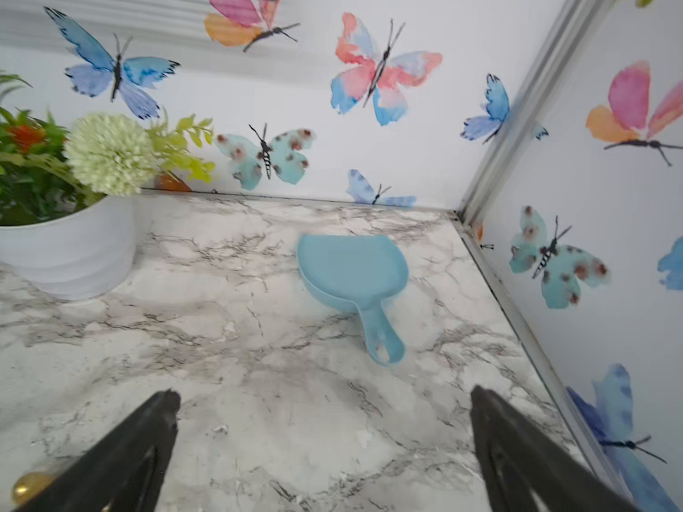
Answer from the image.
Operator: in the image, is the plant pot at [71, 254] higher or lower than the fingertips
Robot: The plant pot at [71, 254] is higher in the image.
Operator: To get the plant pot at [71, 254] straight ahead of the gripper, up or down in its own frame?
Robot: You'd move down.
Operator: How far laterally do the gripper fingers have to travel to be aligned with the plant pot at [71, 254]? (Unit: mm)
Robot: That's 217 mm left.
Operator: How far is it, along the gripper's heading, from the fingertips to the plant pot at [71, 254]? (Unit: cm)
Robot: Approximately 17.0 cm.
